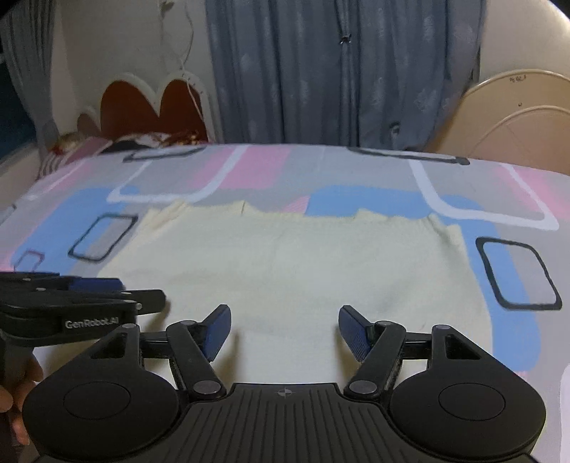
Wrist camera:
**Question:** Which of the surface at x=464, y=302 or the garment at pixel x=302, y=264 is the shorter distance from the camera? Use a full sentence.
**Answer:** Between the surface at x=464, y=302 and the garment at pixel x=302, y=264, the one closer to the camera is the surface at x=464, y=302.

**Question:** How far from the garment at pixel x=302, y=264 is the surface at x=68, y=150 (centimetres)? Use a full sentence.
**Answer:** The estimated distance from the garment at pixel x=302, y=264 to the surface at x=68, y=150 is 180.2 cm.

**Question:** Please tell me the depth of the surface at x=225, y=198 as seen from the camera. In centimetres, please. Use a full sentence.
**Answer:** In camera coordinates, the surface at x=225, y=198 has a depth of 37.9 cm.

**Question:** Which object has the greater depth, the surface at x=361, y=69 or the surface at x=497, y=349? Use a full sentence.
**Answer:** Of the surface at x=361, y=69 and the surface at x=497, y=349, the more remote from the camera is the surface at x=361, y=69.

**Question:** How far is the surface at x=361, y=69 located from the surface at x=225, y=198 (centimetres)? Use a full sentence.
**Answer:** The surface at x=361, y=69 and the surface at x=225, y=198 are 103.8 cm apart.

